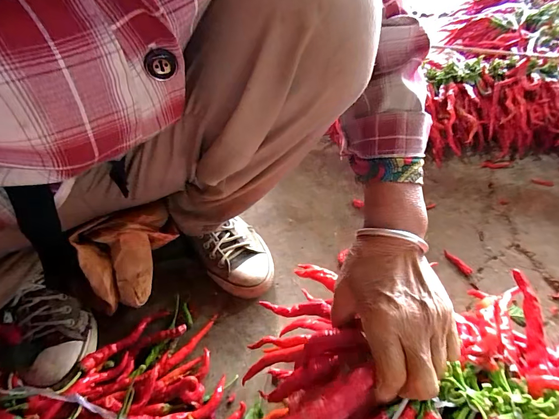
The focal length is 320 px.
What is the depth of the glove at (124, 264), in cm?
41.9
